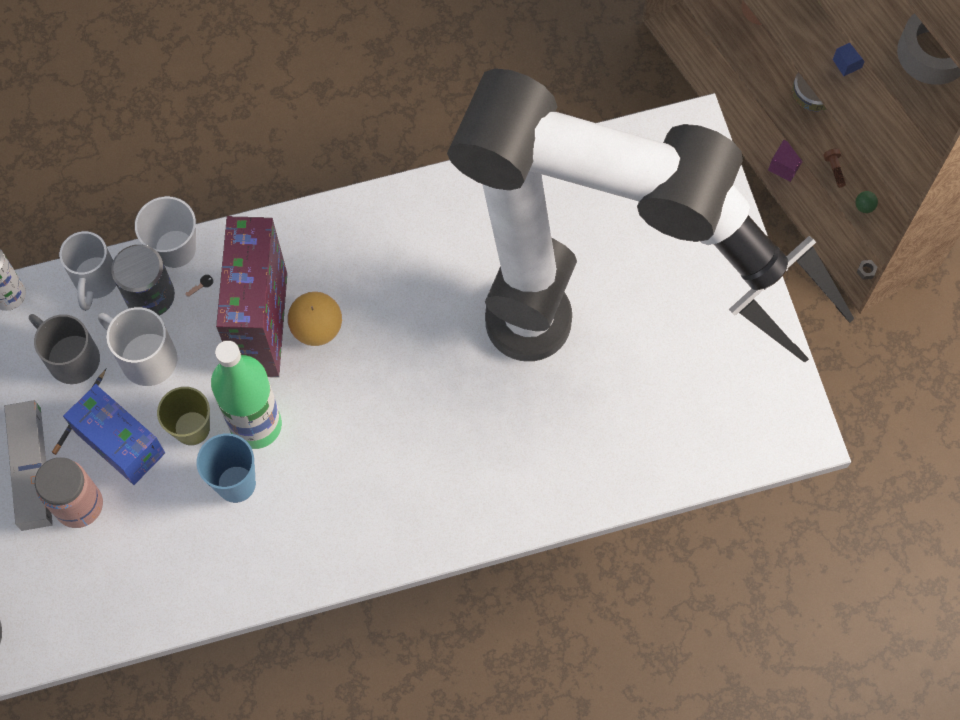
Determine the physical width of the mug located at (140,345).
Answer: About 0.08 m.
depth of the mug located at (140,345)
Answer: About 2.55 m from the camera.
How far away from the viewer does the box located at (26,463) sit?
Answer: I'd estimate 2.45 m.
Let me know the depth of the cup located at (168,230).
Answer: The camera is 2.61 m from the cup located at (168,230).
